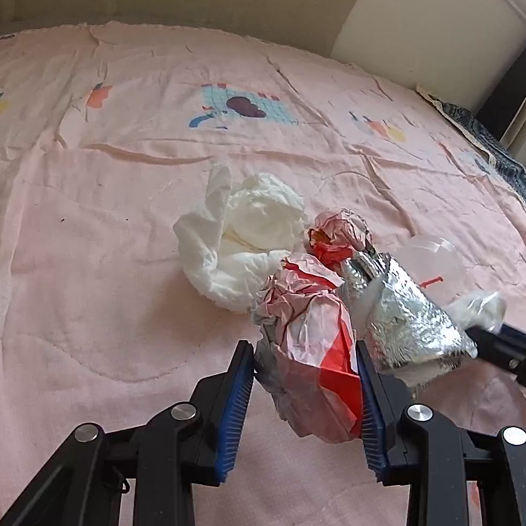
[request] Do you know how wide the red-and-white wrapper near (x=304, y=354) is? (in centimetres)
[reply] Roughly 3.3 centimetres
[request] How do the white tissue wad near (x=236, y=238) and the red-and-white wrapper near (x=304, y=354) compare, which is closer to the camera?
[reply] The red-and-white wrapper
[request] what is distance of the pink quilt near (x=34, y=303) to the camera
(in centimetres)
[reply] Roughly 13.9 centimetres
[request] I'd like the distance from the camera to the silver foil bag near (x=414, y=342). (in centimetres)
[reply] Roughly 15.5 centimetres
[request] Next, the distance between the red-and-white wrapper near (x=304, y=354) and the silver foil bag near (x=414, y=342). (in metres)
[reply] Roughly 0.084 metres
